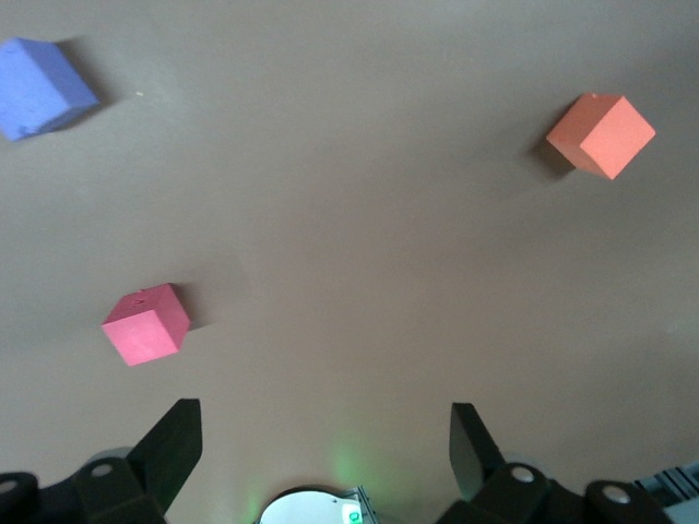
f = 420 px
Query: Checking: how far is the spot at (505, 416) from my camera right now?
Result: 659 millimetres or so.
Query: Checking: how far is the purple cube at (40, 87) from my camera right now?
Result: 345 millimetres or so.
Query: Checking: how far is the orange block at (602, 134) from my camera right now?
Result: 415 millimetres or so.
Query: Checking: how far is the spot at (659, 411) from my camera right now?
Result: 698 millimetres or so.
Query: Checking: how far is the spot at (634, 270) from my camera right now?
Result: 569 millimetres or so.
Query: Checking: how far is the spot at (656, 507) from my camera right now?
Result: 95 millimetres or so.
